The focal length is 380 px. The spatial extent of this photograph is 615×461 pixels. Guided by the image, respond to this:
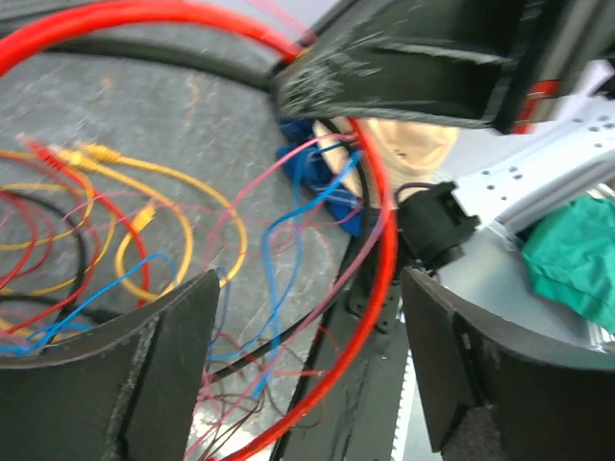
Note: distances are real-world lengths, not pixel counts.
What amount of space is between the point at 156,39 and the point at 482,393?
621 mm

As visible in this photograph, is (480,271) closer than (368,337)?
No

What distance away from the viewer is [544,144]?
1.317ft

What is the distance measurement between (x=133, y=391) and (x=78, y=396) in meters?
0.019

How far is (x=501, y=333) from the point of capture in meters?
0.082

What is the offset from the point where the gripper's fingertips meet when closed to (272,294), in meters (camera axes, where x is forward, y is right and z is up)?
(0.270, -0.043, -0.051)

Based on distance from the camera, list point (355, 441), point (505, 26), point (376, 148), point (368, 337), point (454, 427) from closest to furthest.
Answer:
point (454, 427), point (505, 26), point (355, 441), point (368, 337), point (376, 148)

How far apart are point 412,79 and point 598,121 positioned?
374 mm

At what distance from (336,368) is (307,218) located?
33.4 cm

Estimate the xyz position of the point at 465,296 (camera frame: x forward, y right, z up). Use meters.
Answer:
(0.589, 0.240, -0.101)

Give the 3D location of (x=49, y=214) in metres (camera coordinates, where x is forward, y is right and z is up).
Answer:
(0.343, -0.243, 0.016)

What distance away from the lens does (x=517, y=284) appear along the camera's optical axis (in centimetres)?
67.9

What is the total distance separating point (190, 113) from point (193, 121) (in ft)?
0.047

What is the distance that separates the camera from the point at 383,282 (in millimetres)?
179

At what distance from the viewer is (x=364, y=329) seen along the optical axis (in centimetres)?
18.1

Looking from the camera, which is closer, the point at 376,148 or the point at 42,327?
the point at 42,327

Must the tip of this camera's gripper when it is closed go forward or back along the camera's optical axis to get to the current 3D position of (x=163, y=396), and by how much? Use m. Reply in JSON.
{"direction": "back", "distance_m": 0.054}

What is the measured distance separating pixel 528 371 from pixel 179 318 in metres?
0.085

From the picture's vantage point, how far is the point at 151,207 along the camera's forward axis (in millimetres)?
397

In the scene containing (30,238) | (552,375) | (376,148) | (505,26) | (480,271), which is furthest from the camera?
(480,271)

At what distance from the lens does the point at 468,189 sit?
16.15 inches

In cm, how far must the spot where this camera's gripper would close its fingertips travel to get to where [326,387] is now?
6.6

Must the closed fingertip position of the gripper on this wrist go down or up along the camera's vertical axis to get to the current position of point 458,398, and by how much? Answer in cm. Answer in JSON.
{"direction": "down", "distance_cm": 2.2}

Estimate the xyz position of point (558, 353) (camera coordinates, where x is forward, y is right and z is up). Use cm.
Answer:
(6.7, 4.5, -2.2)

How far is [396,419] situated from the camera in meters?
0.411

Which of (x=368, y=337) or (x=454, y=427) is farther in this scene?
(x=368, y=337)

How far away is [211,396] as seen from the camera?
334mm
